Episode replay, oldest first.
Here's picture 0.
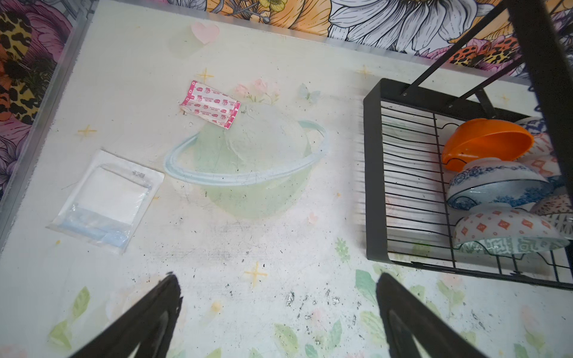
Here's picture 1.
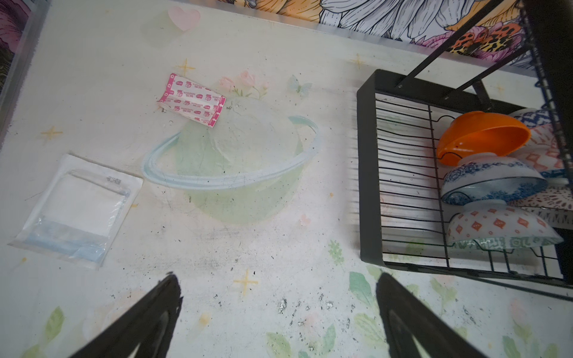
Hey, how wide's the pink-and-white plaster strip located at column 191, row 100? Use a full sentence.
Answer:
The real-world width of the pink-and-white plaster strip located at column 191, row 100 is close to 2.1 in.
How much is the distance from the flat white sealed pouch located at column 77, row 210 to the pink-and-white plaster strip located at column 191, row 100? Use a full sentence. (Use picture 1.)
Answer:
Measured in 3D, the distance from the flat white sealed pouch located at column 77, row 210 to the pink-and-white plaster strip located at column 191, row 100 is 7.9 in.
